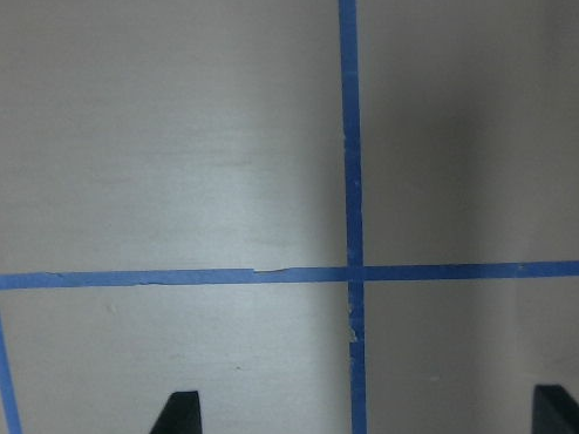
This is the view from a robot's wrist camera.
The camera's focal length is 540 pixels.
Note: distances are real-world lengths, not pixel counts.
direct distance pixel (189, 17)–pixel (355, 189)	13.8 cm
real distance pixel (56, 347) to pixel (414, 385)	23.9 cm
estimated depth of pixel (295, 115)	31.9 cm
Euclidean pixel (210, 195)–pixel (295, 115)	7.2 cm
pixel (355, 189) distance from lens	32.6 cm
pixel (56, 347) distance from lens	37.4 cm
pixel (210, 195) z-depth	33.6 cm
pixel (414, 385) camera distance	35.6 cm
